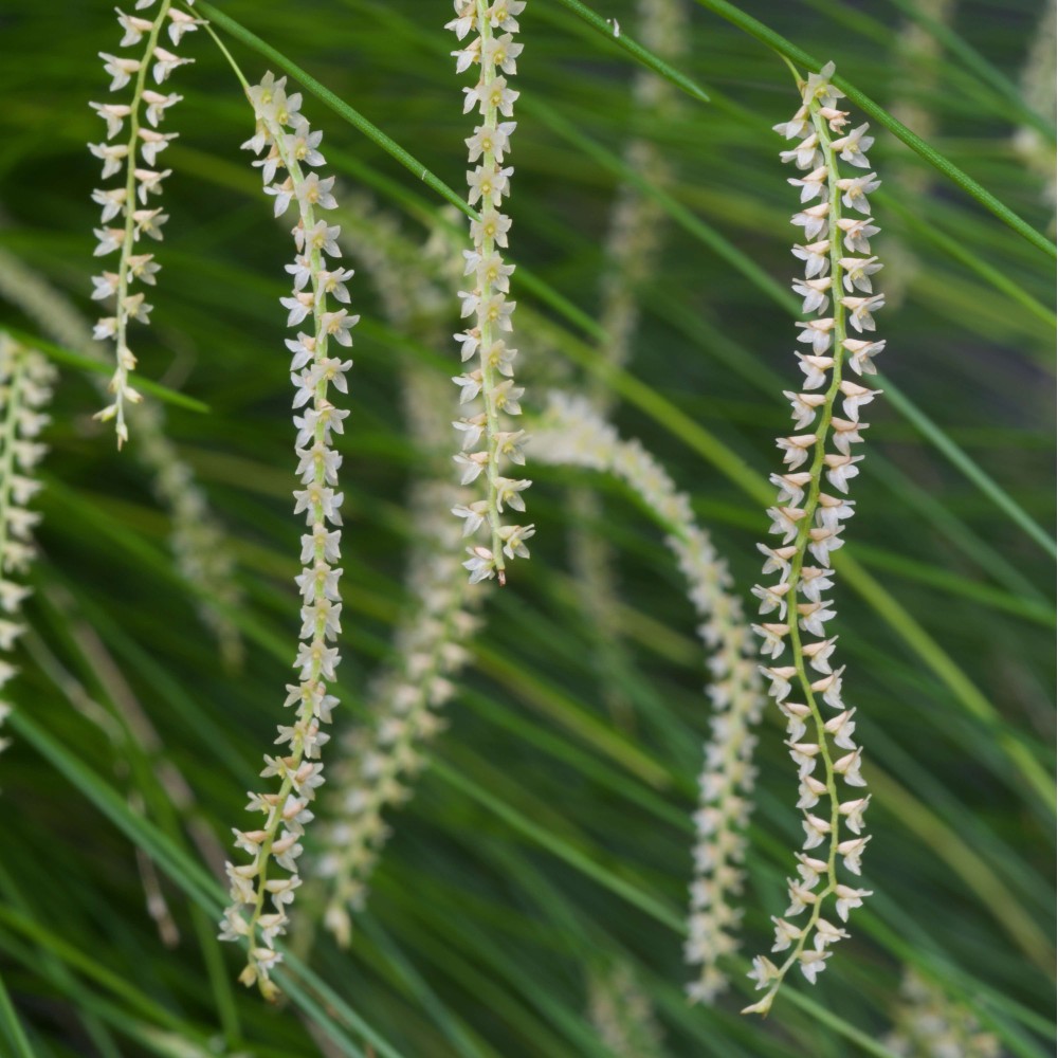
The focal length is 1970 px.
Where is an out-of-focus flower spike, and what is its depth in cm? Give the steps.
Pixel: (724, 690)
Opposite edges: (580, 398), (724, 986)
Apparent size = sqrt((724 - 580)**2 + (986 - 398)**2) = 605 px
Real size ~ 11.7 cm
Depth = focal length * real size / apparent size = 1970 * 11.7 / 605 = 38.1 cm
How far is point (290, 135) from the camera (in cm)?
28.7
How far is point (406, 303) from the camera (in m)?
0.494
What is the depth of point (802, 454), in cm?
28.0
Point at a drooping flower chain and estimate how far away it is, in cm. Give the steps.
Pixel: (822, 521)
Opposite edges: (809, 978), (828, 64)
Apparent size = sqrt((828 - 809)**2 + (978 - 64)**2) = 914 px
Real size ~ 13.3 cm
Depth = focal length * real size / apparent size = 1970 * 13.3 / 914 = 28.7 cm
